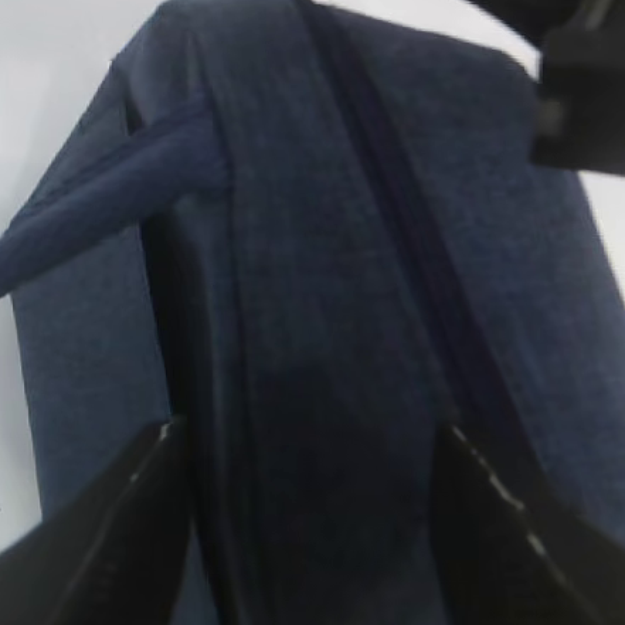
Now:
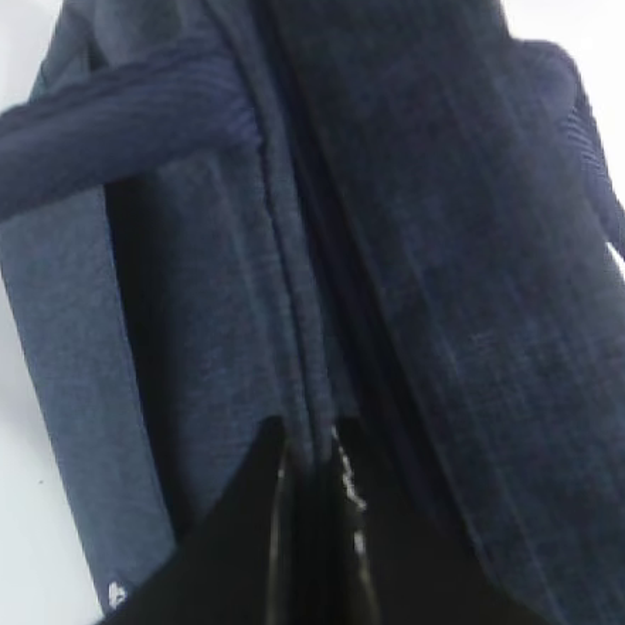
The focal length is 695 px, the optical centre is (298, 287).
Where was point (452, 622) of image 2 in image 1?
on the gripper
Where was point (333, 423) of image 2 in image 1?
moved
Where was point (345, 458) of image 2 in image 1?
on the gripper
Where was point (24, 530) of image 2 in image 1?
out of view
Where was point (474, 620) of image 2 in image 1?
on the gripper
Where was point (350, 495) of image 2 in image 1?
on the gripper
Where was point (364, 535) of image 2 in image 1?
on the gripper
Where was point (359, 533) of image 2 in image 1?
on the gripper
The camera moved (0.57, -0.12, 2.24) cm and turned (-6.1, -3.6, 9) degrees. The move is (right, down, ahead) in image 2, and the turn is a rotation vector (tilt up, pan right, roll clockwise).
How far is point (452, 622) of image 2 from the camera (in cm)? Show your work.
Same point in image 1: it moves with the camera, so can't triangulate
Depth by eye ≈ 6.4 cm
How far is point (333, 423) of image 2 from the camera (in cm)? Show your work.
Same point in image 1: it moved, so can't triangulate
Depth by eye ≈ 11.0 cm
